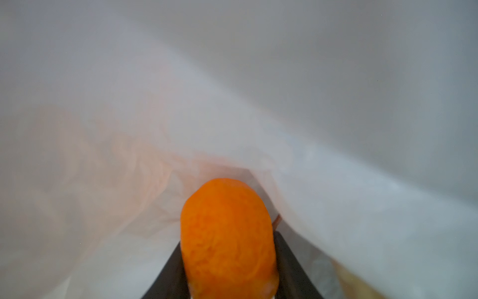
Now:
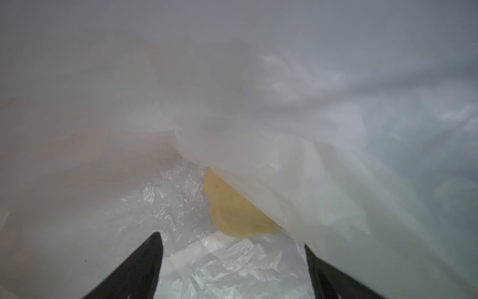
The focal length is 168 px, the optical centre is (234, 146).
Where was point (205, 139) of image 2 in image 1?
[286, 155]
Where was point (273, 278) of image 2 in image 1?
out of view
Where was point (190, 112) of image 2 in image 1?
[259, 111]
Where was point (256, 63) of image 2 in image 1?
[376, 31]
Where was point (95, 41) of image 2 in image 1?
[130, 21]
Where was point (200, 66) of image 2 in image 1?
[272, 43]
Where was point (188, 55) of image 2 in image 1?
[252, 27]
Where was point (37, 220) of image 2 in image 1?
[68, 237]
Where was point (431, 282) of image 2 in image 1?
out of view
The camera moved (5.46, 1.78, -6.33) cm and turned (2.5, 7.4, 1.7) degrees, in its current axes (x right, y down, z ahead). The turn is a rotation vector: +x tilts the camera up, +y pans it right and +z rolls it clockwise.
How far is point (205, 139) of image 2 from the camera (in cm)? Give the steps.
Match in image 1: (286, 155)
Lens distortion: small
Without the rotation = (286, 155) rotated by (-2.5, -7.4, -1.7) degrees = (263, 161)
Parallax in x = 263 − 205 = 58 px
Pixels from centre = 263 − 234 = 29 px
Depth = (focal length × move right − pixels from centre × move ahead) ÷ parallax = (168 × 5.46 − 29 × (-6.33)) ÷ 58 = (917.28 − (-183.57)) ÷ 58 = 1100.85 ÷ 58 = 19.0 cm
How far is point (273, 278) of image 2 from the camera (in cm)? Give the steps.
Match in image 1: out of view, so can't triangulate
Estimated depth ≈ 14.3 cm
